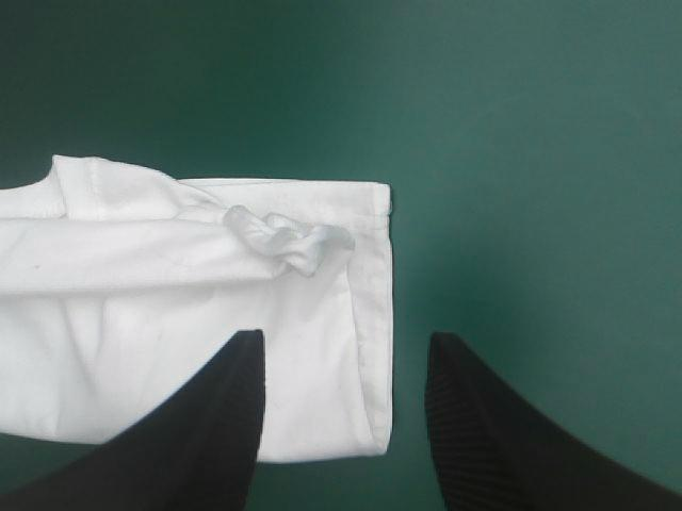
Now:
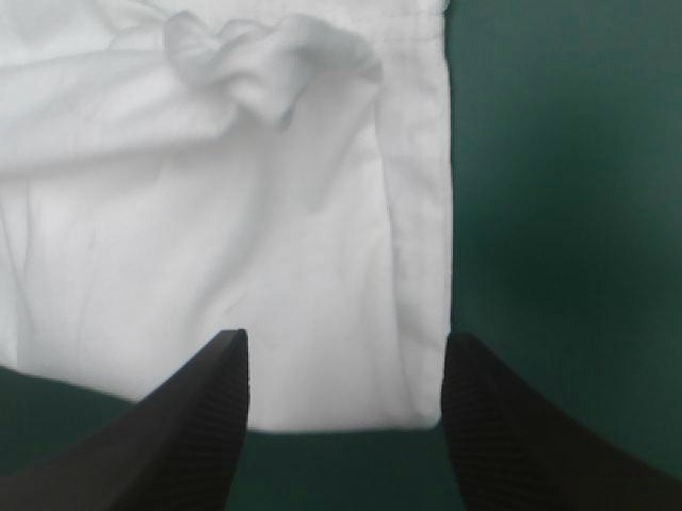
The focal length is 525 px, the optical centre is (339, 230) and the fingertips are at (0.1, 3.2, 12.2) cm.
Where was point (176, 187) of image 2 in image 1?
[222, 304]
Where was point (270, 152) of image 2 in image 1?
[282, 285]
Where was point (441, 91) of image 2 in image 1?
[387, 256]
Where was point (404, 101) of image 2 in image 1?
[365, 260]
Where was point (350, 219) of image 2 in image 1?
[328, 328]
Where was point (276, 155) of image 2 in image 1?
[283, 287]
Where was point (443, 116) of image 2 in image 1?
[388, 270]
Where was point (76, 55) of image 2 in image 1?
[155, 220]
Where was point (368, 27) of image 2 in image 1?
[345, 218]
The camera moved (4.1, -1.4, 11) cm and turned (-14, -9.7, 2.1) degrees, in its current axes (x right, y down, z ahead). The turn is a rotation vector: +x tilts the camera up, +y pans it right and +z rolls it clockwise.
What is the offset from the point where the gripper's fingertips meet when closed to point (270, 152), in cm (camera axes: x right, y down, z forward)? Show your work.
In image 1: (282, 285)
Lens distortion: small
Corrected for the turn = (282, 285) rotated by (14, 9.7, -2.1) degrees = (371, 156)
Disparity in x = 371 - 270 = 101 px
Pixels from centre = 371 - 339 = 32 px
Depth = (focal length * move right - pixels from centre * move ahead) / disparity = (525 * 4.1 - 32 * 11) / 101 = (2152.5 - 352) / 101 = 1800.5 / 101 = 17.8 cm
Right of the camera = (x - centre x) * depth / focal length = (270 - 339) * 17.8 / 525 = -2.3 cm
Down from the camera = (y - centre y) * depth / focal length = (152 - 230) * 17.8 / 525 = -2.6 cm
Offset = (right, down, depth) - fingertips = (-2.3, -2.6, 17.8) - (0.1, 3.2, 12.2) = (-2.4, -5.8, 5.6) cm
Between the fingers? no
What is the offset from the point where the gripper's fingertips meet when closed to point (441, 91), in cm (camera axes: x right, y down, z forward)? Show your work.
In image 1: (387, 256)
Lens distortion: small
Corrected for the turn = (387, 256) rotated by (14, 9.7, -2.1) degrees = (480, 121)
Disparity in x = 480 - 441 = 39 px
Pixels from centre = 480 - 339 = 141 px
Depth = (focal length * move right - pixels from centre * move ahead) / disparity = (525 * 4.1 - 141 * 11) / 39 = (2152.5 - 1551) / 39 = 601.5 / 39 = 15.4 cm
Right of the camera = (x - centre x) * depth / focal length = (441 - 339) * 15.4 / 525 = 3.0 cm
Down from the camera = (y - centre y) * depth / focal length = (91 - 230) * 15.4 / 525 = -4.1 cm
Offset = (right, down, depth) - fingertips = (3.0, -4.1, 15.4) - (0.1, 3.2, 12.2) = (2.9, -7.3, 3.2) cm
Between the fingers? no
